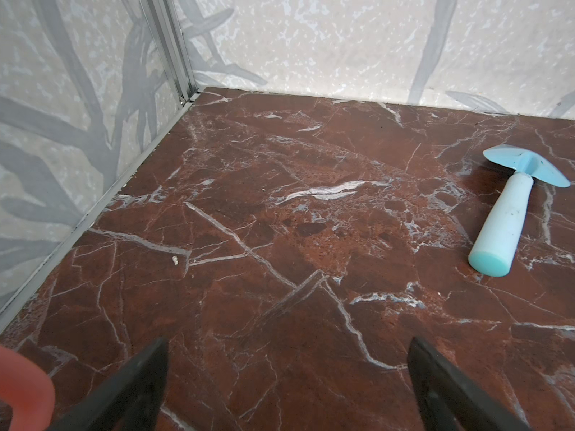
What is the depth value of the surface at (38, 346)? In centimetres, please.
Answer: The camera is 17.0 cm from the surface at (38, 346).
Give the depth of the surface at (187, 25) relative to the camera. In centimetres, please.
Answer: Looks like 37.7 cm.
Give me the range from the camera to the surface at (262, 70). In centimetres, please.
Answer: Looks like 40.4 cm.
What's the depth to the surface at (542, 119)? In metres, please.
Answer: I'd say 0.327 m.
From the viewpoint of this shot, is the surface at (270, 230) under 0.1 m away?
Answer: No.
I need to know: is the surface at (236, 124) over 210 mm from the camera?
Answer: Yes.
